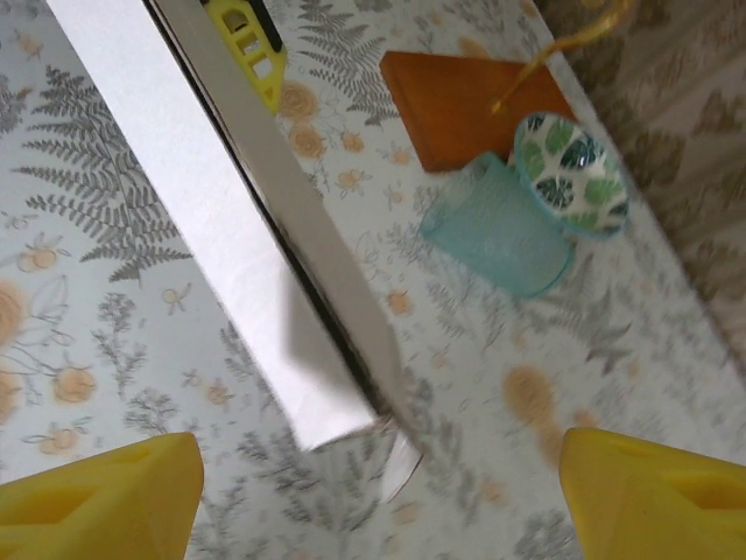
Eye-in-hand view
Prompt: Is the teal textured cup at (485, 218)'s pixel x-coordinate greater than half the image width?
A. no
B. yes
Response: B

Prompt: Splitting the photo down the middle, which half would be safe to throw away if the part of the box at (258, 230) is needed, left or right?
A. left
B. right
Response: B

